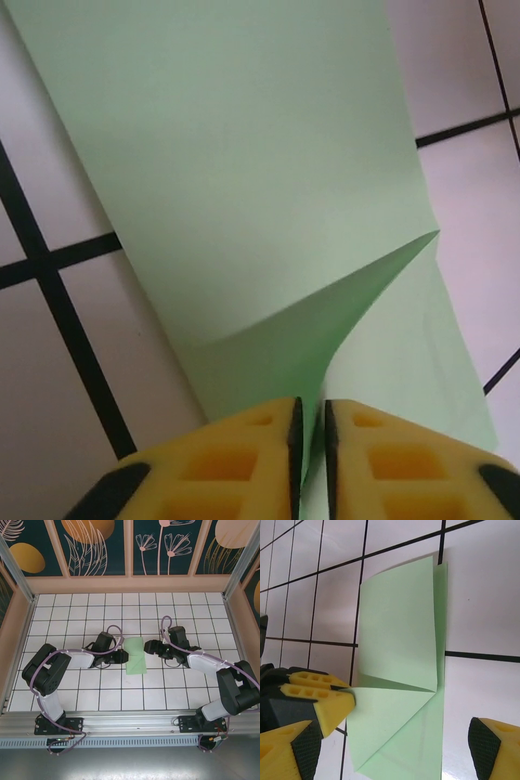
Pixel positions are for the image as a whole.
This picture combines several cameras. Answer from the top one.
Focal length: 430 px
1. Check the distance from my fingertips to the paper at [234, 163].
a) 3 cm
b) 6 cm
c) 2 cm
d) 13 cm
b
